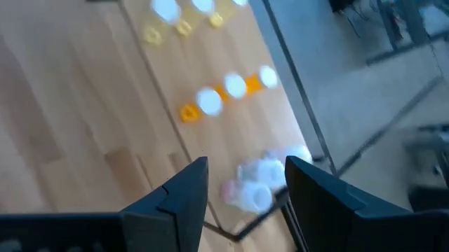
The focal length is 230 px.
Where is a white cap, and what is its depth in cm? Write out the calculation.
Pixel: (234, 81)
Edges: (235, 73), (235, 98)
Apparent span = 98 − 73 = 25 px
True span ≈ 2.8 cm
Depth = focal length × true span / apparent span = 230 × 2.8 / 25 = 25.8 cm
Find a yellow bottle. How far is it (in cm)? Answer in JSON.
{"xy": [217, 20], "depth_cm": 31.2}
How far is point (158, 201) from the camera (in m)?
0.063
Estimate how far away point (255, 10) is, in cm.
180.9
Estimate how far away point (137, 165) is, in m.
0.376
